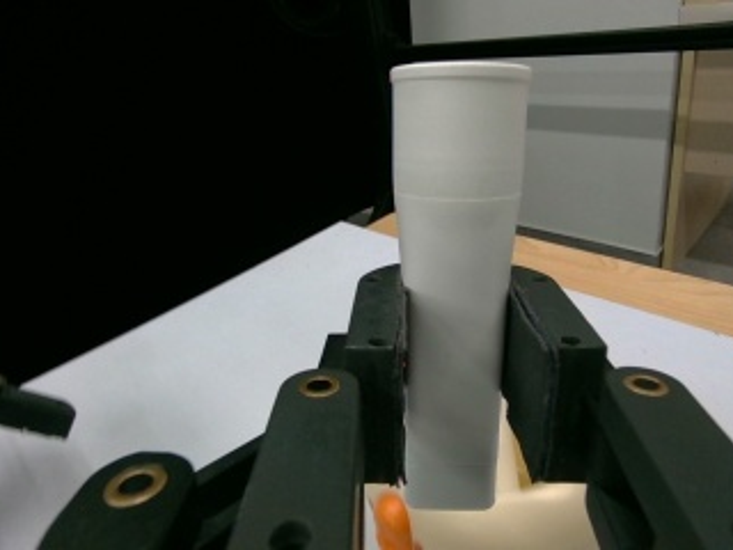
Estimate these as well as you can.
1. Which is the far one, the surface at [674, 106] or the surface at [628, 246]? Answer in a sentence.
From the camera's viewpoint, the farther of the surface at [674, 106] and the surface at [628, 246] is the surface at [628, 246].
2. For the surface at [342, 512] and the surface at [729, 127], which is farther from the camera? Answer in a sentence.
Of the two, the surface at [342, 512] and the surface at [729, 127], the farther is the surface at [729, 127].
3. What distance separates the surface at [715, 182] from the camera? In millimeters, please. No need to be exact. Answer in a sentence.
In this image, the depth of the surface at [715, 182] is roughly 1539 mm.
4. closest to cam between the surface at [296, 308] and the surface at [711, 266]? Answer in a sentence.
For the surface at [296, 308] versus the surface at [711, 266], closer to the camera is the surface at [296, 308].
5. What is the true 3D distance from the surface at [715, 182] to the surface at [628, 246]? In millimeters, please. No need to be exact. Answer in a sentence.
The vector from the surface at [715, 182] to the surface at [628, 246] has a length of 423 mm.
